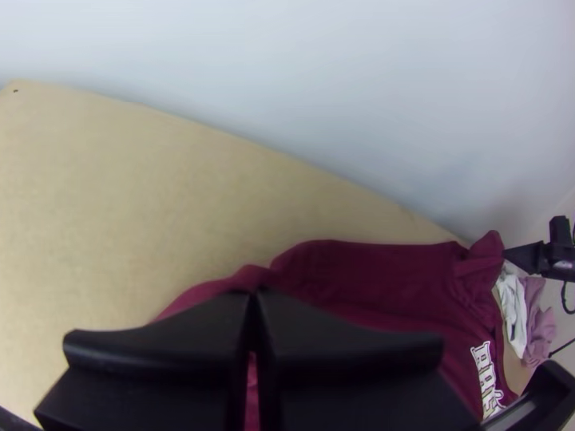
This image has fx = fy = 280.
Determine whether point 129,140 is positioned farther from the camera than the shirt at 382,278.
No

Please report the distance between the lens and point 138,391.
0.033 m

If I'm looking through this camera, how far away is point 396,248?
0.339 m

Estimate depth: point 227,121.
0.415 m

